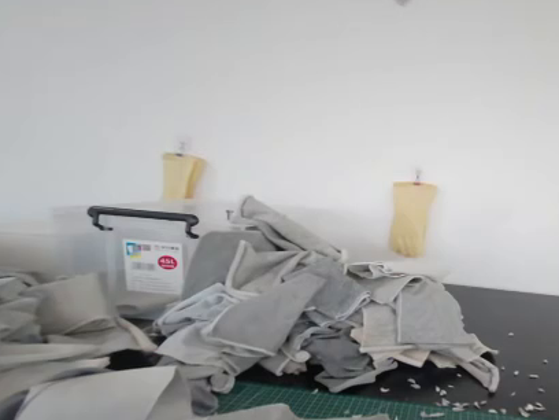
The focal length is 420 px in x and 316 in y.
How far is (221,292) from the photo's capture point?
82.1 cm

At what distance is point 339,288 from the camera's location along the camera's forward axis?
0.76 m

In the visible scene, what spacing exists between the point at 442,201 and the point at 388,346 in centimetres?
72.8

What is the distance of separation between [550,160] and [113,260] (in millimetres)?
1142

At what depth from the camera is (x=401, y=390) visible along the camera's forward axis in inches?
23.17

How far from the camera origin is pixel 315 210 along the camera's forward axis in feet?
4.76

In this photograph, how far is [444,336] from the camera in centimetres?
66.2

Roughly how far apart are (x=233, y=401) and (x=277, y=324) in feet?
0.53

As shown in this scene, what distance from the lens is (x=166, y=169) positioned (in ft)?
5.44

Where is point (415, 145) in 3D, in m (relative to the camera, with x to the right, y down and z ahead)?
(0.401, -0.260, 1.260)

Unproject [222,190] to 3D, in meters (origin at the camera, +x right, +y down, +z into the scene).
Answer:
(-0.165, -0.073, 1.542)

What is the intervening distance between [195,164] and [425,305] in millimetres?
1107

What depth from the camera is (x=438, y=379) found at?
2.007 ft

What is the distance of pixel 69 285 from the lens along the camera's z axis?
0.93 meters

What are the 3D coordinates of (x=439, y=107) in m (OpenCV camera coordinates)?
(0.462, -0.404, 1.224)

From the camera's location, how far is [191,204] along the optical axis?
1567 mm
